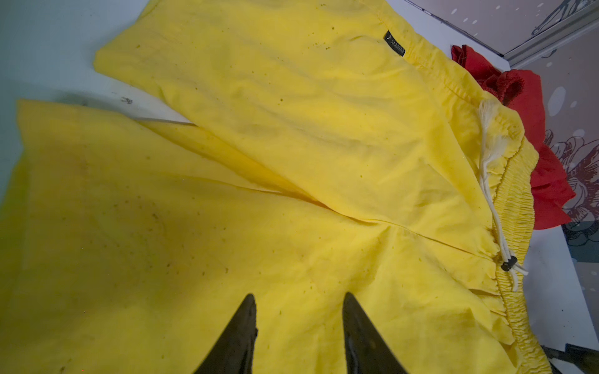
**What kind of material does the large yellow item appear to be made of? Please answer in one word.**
Fabric

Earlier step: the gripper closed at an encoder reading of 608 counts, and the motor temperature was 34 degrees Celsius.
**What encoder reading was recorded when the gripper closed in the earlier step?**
608 counts

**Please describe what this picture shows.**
A yellow garment with an elasticated waistband and a pale drawstring lies spread on a light surface, with a red cloth beside it and dark gripper tips at the lower edge.

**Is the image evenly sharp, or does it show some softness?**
The image shows some softness and is not crisply sharp throughout.

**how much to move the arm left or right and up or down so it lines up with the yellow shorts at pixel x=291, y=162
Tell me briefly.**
Correction is 0.3 cm left and 2.1 cm up.

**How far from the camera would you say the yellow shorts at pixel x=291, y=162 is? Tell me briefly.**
It's roughly 18.0 cm from the lens.

